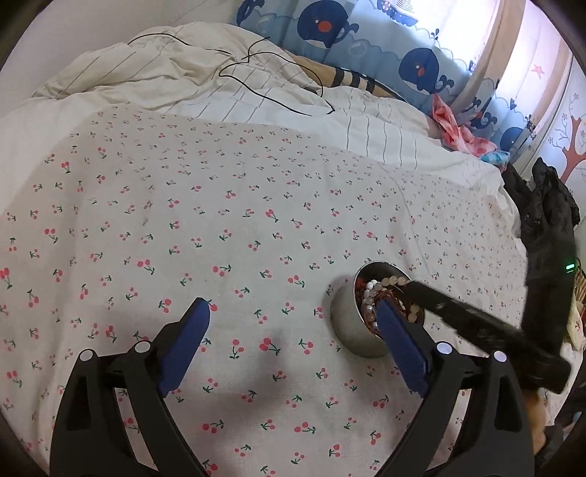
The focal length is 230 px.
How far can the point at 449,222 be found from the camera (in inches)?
16.11

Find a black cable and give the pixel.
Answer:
(248,87)

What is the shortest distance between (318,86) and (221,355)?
848mm

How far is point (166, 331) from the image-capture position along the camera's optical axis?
78 millimetres

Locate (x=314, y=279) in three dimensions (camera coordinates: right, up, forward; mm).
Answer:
(25, -44, 245)

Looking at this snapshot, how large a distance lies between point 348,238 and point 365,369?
6.85 inches

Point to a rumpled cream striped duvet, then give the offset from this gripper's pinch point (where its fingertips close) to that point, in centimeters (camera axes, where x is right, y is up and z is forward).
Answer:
[219, 84], offset (-20.0, 46.5, 36.8)

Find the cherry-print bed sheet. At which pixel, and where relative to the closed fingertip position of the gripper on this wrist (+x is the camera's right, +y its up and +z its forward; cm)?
(219, 238), offset (-7.6, 3.6, 10.1)

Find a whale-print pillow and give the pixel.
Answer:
(366, 40)

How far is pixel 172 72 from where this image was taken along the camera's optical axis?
0.41m

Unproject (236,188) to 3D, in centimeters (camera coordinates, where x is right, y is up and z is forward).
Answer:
(-7.3, 6.8, 29.2)

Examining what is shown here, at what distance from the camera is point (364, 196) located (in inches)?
14.64

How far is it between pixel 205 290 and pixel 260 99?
50.9 cm

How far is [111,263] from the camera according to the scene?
0.18 m

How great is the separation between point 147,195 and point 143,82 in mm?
372

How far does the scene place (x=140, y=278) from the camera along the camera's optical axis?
0.594ft

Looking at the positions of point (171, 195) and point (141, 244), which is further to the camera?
point (171, 195)

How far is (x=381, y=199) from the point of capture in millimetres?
380

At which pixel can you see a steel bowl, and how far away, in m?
[345,323], 0.204 m

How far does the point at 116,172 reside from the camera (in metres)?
0.24

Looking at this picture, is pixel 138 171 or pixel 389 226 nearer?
pixel 138 171

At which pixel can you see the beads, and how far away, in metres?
(394, 281), 0.215 metres

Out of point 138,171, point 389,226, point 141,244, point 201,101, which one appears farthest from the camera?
point 201,101
